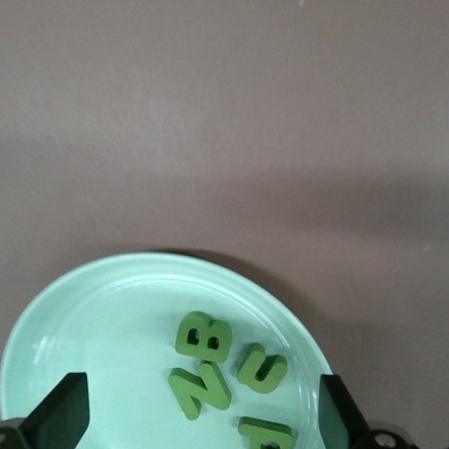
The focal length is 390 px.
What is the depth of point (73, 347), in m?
0.241
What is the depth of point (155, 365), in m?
0.240
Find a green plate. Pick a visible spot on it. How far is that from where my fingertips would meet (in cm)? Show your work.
Where the fingertips would meet: pixel (203, 396), depth ≈ 16.4 cm
Green plate: pixel (106, 319), depth ≈ 23.7 cm
Forward = object depth - fingertip depth = 23.7 - 16.4 = 7.3 cm
Right of the fingertips ≈ -6.3 cm
Down from the fingertips ≈ -1.9 cm
Distance = √(forward² + right² + down²) = √(7.3² + (-6.3)² + (-1.9)²) = 9.8 cm
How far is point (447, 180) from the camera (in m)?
0.200
